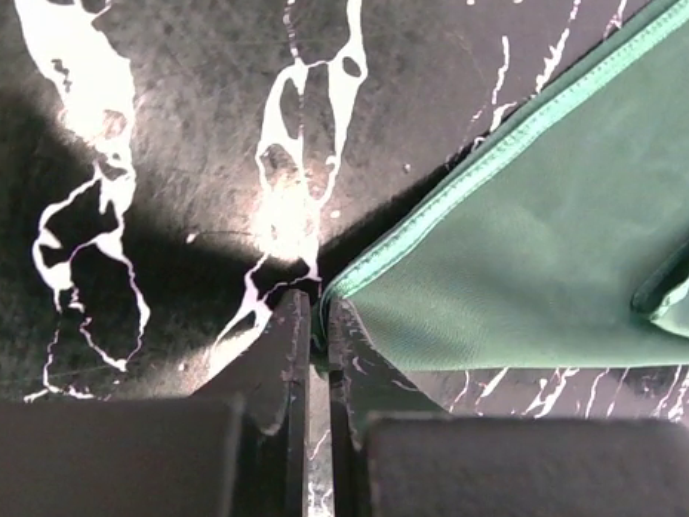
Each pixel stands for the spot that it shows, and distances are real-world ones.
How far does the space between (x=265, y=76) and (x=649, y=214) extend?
188 mm

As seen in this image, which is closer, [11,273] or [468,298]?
[11,273]

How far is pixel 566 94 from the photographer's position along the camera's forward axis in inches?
7.48

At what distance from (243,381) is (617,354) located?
0.719 feet

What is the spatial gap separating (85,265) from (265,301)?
4.6cm

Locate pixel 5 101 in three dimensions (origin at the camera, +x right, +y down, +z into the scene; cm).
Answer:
(-6.2, -2.9, 10.3)

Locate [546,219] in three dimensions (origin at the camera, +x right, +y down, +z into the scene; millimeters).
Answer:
(70, -13, 200)

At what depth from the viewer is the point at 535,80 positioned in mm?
183

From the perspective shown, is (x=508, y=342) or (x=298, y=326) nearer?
(x=298, y=326)

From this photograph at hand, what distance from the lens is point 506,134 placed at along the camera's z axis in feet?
0.588

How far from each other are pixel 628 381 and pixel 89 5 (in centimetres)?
28.3

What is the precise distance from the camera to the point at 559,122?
192mm

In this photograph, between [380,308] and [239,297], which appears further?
[380,308]

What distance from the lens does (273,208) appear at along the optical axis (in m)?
0.142

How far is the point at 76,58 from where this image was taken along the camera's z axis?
108 millimetres

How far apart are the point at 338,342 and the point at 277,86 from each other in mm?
61

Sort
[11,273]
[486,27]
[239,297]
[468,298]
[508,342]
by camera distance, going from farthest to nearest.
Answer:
[508,342] → [468,298] → [486,27] → [239,297] → [11,273]

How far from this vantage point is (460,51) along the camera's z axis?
0.162 metres

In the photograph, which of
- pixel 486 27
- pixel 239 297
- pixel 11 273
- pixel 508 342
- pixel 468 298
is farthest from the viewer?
pixel 508 342

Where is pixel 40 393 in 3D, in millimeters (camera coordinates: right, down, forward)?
(-65, 29, 123)

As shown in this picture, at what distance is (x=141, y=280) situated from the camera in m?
0.129

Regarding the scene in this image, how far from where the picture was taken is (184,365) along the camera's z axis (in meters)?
0.141

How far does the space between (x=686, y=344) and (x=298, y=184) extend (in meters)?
0.250
